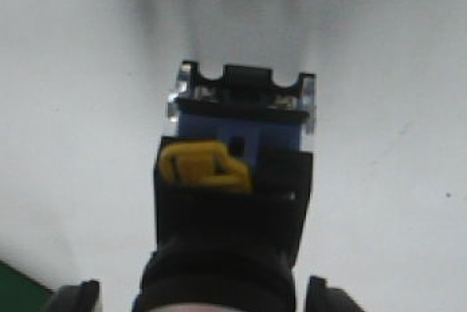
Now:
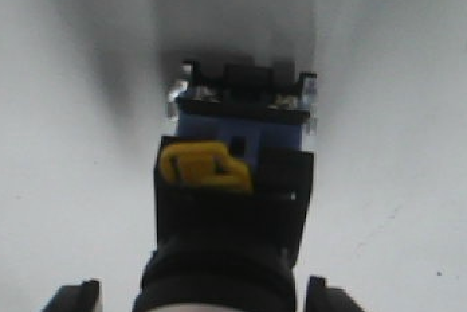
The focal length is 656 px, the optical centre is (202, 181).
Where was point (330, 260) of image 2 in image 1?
[344, 178]
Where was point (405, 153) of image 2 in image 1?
[418, 64]
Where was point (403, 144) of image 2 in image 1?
[416, 54]
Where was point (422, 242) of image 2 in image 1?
[432, 160]
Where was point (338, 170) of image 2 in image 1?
[355, 82]
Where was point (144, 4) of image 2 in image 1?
out of view
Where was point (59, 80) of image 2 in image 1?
out of view
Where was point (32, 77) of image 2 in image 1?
out of view
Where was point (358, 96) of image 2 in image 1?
[376, 3]
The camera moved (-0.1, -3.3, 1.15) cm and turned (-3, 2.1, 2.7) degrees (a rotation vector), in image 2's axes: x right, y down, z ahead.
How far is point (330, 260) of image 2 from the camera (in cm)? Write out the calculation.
Match in image 1: (344, 178)
Lens distortion: small
Corrected for the turn = (344, 178) rotated by (3, -2.1, -2.7) degrees = (318, 138)
Parallax in y = 138 - 260 = -122 px
Pixels from centre = 138 - 181 = -43 px
Depth = (focal length * move down - pixels from centre * move ahead) / parallax = (656 * (-3.3) - (-43) * 1.15) / (-122) = (-2164.8 - (-49.45)) / (-122) = -2115.35 / (-122) = 17.3 cm
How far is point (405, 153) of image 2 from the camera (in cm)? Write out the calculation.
Match in image 1: (418, 64)
Lens distortion: small
Corrected for the turn = (418, 64) rotated by (3, -2.1, -2.7) degrees = (387, 20)
Parallax in y = 20 - 153 = -133 px
Pixels from centre = 20 - 181 = -161 px
Depth = (focal length * move down - pixels from centre * move ahead) / parallax = (656 * (-3.3) - (-161) * 1.15) / (-133) = (-2164.8 - (-185.15)) / (-133) = -1979.65 / (-133) = 14.9 cm
